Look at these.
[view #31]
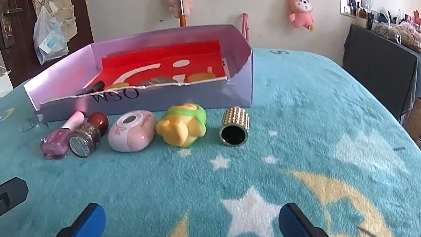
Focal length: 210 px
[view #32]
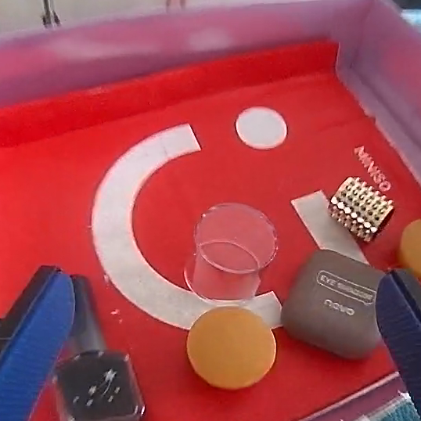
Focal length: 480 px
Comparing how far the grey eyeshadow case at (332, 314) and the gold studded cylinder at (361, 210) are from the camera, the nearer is the grey eyeshadow case.
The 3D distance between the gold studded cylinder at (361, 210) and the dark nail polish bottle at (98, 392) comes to 6.1 inches.
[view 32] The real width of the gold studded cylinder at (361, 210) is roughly 1.2 inches.
